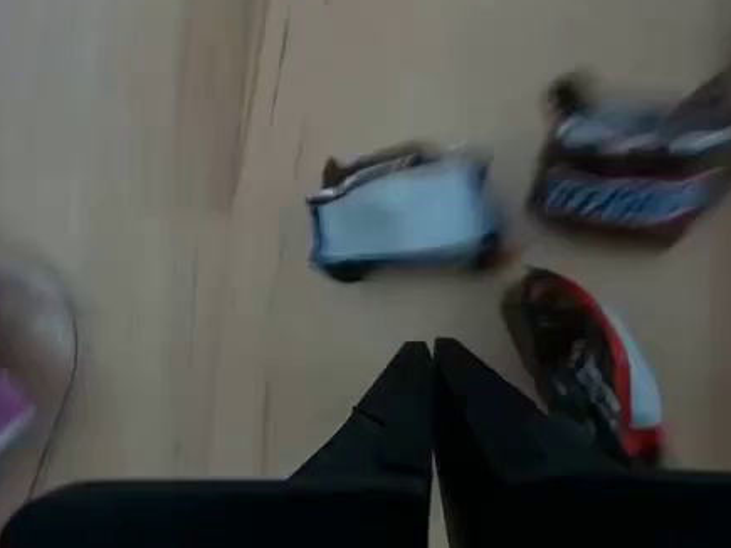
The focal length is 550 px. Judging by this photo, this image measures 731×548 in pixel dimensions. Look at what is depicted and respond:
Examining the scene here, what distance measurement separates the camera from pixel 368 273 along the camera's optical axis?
0.127 metres

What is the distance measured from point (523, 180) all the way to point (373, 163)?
3.5 cm

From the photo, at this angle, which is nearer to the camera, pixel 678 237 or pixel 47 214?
pixel 678 237

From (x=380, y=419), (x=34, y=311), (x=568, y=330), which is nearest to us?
(x=380, y=419)

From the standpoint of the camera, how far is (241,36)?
14.6cm

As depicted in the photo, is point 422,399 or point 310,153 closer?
point 422,399

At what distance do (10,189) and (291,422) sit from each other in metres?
0.106

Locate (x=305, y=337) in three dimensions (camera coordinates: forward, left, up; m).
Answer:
(0.133, 0.015, -0.015)

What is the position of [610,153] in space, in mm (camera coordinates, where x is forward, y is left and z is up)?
(102, -46, 22)

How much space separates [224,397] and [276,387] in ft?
0.046

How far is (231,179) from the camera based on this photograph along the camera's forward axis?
142 mm

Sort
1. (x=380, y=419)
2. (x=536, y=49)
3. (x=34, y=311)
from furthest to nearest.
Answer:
1. (x=34, y=311)
2. (x=536, y=49)
3. (x=380, y=419)

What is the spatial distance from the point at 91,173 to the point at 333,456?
4.86 inches

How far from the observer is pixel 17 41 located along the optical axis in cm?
16.1

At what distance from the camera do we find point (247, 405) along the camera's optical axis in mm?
134

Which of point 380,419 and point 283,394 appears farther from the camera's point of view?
point 283,394

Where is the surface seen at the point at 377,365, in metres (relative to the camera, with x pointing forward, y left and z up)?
(0.129, -0.003, -0.022)

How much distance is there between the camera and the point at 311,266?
135 millimetres

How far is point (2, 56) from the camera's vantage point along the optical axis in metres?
0.161

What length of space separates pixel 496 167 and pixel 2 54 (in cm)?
14.9

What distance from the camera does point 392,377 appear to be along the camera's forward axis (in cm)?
8.7

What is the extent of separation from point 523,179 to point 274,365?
0.074 meters

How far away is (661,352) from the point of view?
117 mm
